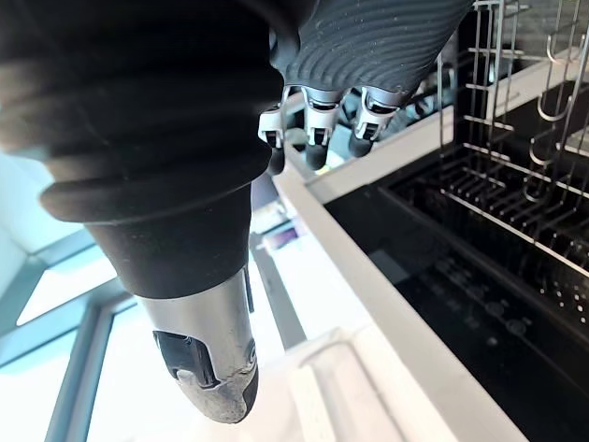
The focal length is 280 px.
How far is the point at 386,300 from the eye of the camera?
312mm

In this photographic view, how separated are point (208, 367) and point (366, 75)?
104 mm

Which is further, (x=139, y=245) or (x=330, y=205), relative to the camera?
(x=330, y=205)

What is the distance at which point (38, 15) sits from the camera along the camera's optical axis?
0.039 m

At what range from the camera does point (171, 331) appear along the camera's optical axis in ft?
0.212

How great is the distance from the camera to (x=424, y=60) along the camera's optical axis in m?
0.098

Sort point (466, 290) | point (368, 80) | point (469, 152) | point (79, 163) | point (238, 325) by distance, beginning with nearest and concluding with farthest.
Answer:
point (79, 163)
point (238, 325)
point (368, 80)
point (466, 290)
point (469, 152)

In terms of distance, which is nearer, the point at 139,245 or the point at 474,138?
the point at 139,245

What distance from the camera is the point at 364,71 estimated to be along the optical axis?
3.99 inches

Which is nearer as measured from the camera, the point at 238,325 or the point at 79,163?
the point at 79,163

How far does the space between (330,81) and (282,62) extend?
3.7 centimetres

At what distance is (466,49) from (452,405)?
0.465m

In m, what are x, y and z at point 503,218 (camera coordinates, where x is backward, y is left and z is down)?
(-0.409, -0.293, -0.003)

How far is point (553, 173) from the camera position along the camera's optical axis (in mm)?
422

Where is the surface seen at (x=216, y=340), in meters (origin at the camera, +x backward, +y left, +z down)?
(-0.067, 0.019, 0.029)

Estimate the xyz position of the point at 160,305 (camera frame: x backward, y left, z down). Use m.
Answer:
(-0.062, 0.030, 0.019)

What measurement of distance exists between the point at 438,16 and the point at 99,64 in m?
0.084

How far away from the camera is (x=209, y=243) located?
0.060 m

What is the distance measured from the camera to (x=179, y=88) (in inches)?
1.87

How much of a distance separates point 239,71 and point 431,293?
1.128 feet

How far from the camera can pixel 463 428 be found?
8.18 inches

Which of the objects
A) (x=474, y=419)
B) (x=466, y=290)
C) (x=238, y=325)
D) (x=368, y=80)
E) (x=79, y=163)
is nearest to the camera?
(x=79, y=163)
